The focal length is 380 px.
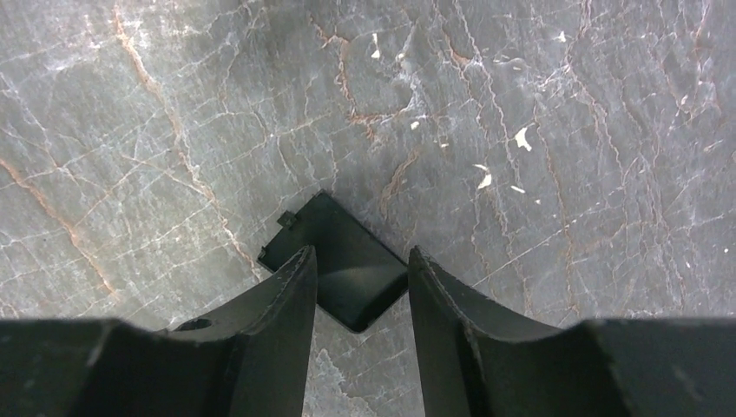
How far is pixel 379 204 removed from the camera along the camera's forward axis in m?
0.158

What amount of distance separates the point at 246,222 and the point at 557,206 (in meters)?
0.143

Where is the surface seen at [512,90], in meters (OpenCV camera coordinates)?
(0.063, -0.051, 0.161)

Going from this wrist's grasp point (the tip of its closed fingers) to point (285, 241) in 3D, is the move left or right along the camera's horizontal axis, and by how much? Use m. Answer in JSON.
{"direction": "left", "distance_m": 0.031}

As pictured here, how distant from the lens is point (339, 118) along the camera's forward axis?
146 mm

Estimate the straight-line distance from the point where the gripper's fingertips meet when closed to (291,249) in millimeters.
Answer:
28

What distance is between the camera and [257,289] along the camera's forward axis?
97 millimetres

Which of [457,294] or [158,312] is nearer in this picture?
[457,294]

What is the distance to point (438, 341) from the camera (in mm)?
83

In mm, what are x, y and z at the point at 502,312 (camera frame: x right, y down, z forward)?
(30, 22, 82)

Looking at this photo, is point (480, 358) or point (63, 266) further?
point (63, 266)

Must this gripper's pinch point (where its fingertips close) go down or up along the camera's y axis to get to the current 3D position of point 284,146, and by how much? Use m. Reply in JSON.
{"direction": "up", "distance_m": 0.041}

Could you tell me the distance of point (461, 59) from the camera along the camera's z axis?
0.153m

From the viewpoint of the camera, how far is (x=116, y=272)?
139 millimetres

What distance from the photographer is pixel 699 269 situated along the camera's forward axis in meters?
0.213

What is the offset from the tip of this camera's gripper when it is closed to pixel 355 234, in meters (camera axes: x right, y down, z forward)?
(-0.003, -0.006, 0.005)

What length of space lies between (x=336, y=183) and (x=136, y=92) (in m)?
0.077

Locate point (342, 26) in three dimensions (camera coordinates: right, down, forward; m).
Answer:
(-0.009, -0.068, 0.139)

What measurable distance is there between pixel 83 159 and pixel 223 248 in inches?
2.20

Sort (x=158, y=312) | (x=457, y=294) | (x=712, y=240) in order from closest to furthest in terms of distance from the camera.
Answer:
(x=457, y=294) → (x=158, y=312) → (x=712, y=240)

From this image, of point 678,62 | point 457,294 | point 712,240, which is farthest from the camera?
point 712,240

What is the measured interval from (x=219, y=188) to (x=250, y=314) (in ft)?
0.247

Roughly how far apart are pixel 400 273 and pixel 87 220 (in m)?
0.121

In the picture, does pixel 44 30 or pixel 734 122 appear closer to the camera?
pixel 44 30

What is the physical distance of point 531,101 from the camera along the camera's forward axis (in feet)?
0.540

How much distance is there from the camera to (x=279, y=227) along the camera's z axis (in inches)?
5.89

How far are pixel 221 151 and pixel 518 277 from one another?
0.480ft
